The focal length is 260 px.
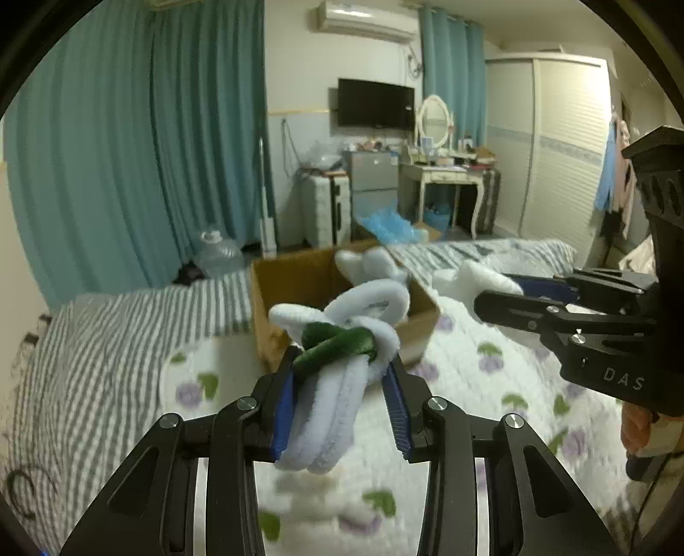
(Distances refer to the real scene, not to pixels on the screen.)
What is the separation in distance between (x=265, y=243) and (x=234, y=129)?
3.211 feet

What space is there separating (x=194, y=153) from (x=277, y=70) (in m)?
0.911

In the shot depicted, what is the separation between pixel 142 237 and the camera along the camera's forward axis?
1.239m

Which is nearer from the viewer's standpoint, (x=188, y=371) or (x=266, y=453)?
(x=266, y=453)

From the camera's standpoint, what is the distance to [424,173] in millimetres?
1856

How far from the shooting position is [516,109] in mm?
1666

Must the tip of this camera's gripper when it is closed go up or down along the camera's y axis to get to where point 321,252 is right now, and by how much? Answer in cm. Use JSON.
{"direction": "up", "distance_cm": 8.8}

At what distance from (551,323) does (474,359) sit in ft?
0.992

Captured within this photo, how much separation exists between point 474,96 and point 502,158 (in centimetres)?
71.9

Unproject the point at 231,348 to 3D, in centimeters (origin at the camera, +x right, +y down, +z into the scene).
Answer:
(-15.6, 8.8, 35.2)

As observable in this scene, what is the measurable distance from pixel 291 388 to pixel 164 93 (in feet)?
7.487

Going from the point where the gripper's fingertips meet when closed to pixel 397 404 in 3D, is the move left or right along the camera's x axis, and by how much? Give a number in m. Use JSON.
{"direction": "right", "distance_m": 0.020}

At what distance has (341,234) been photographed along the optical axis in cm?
193.0

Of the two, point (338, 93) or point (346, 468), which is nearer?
point (346, 468)

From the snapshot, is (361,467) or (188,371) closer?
(361,467)

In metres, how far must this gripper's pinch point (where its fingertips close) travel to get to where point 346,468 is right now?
0.198

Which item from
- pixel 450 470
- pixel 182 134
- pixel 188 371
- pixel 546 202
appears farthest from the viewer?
pixel 546 202

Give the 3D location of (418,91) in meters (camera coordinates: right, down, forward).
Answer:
(0.717, -1.788, 1.840)

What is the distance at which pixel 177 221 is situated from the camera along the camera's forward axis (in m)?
1.767

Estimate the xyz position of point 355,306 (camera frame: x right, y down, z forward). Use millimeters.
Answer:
(7, 8, 111)

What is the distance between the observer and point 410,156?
1981 mm

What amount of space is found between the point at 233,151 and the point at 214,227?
2.107ft

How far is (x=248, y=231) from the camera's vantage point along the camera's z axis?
2.131 m

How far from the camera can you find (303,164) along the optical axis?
6.322ft

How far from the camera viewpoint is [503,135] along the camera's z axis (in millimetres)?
1950

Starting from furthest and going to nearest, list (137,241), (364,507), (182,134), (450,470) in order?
1. (182,134)
2. (137,241)
3. (364,507)
4. (450,470)

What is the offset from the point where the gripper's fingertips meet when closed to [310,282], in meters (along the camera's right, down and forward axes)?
(-0.048, -0.043, 0.297)
